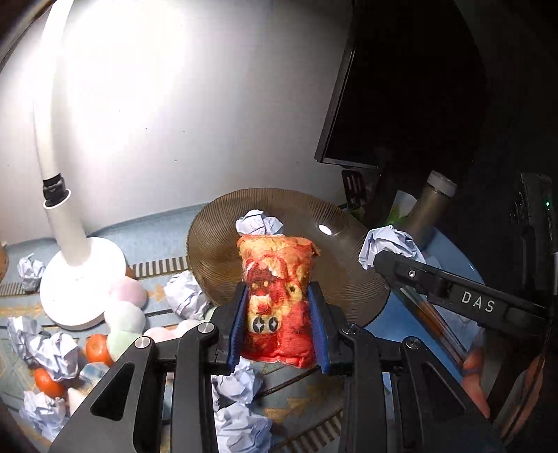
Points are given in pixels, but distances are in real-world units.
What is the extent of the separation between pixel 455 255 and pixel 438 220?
10.3 centimetres

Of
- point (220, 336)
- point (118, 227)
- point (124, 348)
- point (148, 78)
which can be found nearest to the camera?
point (220, 336)

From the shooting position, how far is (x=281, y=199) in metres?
0.368

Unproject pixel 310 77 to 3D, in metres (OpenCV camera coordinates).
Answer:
(0.057, -0.259, 0.286)

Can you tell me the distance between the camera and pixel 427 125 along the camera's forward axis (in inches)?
11.51

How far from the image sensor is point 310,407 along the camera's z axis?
0.553 ft

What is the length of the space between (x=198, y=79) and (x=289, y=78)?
0.465ft

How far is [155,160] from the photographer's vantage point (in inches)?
10.44

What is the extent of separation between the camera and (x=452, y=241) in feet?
1.243

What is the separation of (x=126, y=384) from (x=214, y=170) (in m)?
0.322

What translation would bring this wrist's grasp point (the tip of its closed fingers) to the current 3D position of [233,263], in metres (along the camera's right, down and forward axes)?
(-0.062, 0.011, 0.176)

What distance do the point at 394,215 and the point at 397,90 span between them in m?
0.289

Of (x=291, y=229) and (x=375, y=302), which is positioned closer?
(x=375, y=302)

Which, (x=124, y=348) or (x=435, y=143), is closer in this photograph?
(x=124, y=348)

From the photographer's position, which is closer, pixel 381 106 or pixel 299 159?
pixel 381 106

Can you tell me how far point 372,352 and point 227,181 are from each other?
0.337m

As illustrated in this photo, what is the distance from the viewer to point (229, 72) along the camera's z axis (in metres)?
0.233

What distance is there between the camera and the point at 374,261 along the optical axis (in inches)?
6.22

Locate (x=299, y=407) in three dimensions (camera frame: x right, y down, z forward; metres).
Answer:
(0.024, 0.182, 0.168)

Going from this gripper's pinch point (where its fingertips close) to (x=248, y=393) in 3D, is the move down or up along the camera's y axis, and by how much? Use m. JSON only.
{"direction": "down", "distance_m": 0.105}

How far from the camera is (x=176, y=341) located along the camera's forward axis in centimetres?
7.2

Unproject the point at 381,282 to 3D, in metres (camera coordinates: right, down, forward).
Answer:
(0.138, 0.065, 0.252)

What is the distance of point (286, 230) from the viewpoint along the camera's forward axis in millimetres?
369

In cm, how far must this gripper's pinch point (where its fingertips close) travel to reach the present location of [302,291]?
2.6

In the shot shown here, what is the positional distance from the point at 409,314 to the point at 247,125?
0.409 meters

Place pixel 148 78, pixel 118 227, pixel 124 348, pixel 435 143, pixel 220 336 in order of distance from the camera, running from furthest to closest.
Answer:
pixel 435 143 → pixel 118 227 → pixel 148 78 → pixel 124 348 → pixel 220 336

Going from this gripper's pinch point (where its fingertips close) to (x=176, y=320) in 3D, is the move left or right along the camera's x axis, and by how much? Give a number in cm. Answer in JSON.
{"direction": "left", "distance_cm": 11.8}
